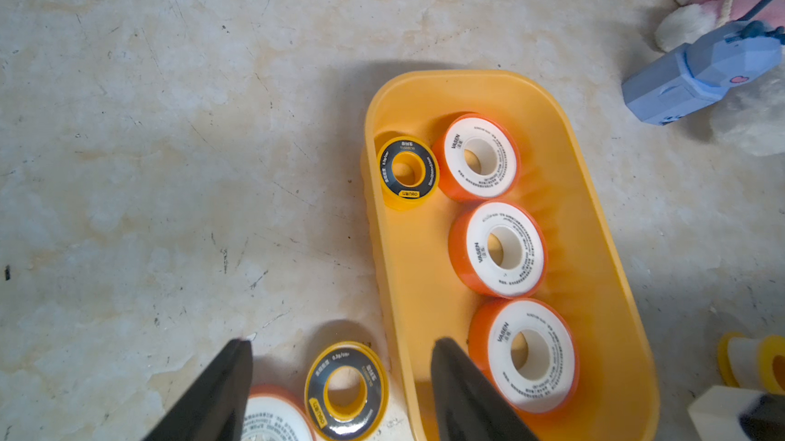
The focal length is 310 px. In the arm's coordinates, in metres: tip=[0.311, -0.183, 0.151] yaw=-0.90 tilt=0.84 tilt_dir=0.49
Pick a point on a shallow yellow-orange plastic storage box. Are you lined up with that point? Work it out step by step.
Shallow yellow-orange plastic storage box: at (606, 421)
Where the gripper would land if lowered straight down: (313, 323)
Offset right in the image ≈ 0.177 m
Offset up in the image ≈ -0.052 m
Image right, in the arm's axes = (cos(yaw), sin(yaw)) = (cos(-0.90), sin(-0.90)) = (0.622, -0.783)
Image up, in the arm's axes = (-sin(yaw), cos(yaw)) = (0.783, 0.622)
Move = offset right · image right + offset up · image up = 0.177 · (0.622, -0.783) + (-0.052) · (0.783, 0.622) = (0.069, -0.171) m
Target = tip + move = (0.311, -0.183) + (0.069, -0.171) = (0.380, -0.354) m
Distance to move = √(0.069² + (-0.171)²) = 0.184 m
Lined up (within 0.02 m)? 0.184 ≥ 0.02, so no
